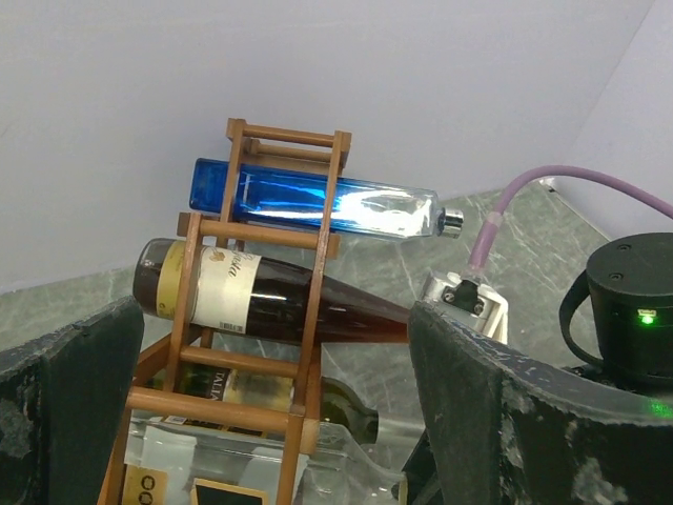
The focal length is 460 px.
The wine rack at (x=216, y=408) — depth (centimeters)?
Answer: About 25.5 cm.
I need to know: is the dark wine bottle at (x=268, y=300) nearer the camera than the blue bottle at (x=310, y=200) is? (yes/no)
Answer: Yes.
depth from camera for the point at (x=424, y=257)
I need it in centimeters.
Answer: About 69.9 cm.
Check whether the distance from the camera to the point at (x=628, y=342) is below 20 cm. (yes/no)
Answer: No.
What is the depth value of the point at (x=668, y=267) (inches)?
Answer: About 9.4 in.
